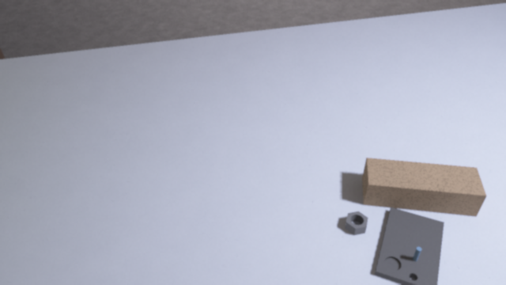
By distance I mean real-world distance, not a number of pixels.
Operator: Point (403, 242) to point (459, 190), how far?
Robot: 126 mm
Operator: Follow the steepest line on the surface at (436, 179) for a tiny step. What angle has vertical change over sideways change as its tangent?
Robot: 0 degrees
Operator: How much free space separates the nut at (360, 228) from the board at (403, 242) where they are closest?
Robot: 28 mm
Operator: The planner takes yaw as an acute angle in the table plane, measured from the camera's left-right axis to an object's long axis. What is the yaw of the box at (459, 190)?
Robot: 9 degrees
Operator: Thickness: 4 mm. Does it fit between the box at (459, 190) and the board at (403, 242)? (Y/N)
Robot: Y
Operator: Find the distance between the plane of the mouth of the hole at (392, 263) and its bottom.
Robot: 4 mm
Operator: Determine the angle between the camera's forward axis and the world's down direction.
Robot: 49 degrees
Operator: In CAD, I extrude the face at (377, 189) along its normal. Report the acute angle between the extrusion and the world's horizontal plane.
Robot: 1 degree
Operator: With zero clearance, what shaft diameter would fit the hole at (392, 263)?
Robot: 24 mm
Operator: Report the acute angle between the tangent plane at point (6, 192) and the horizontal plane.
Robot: 0 degrees
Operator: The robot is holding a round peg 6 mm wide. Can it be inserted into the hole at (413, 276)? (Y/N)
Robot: Y
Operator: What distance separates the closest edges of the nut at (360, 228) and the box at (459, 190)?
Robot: 31 mm
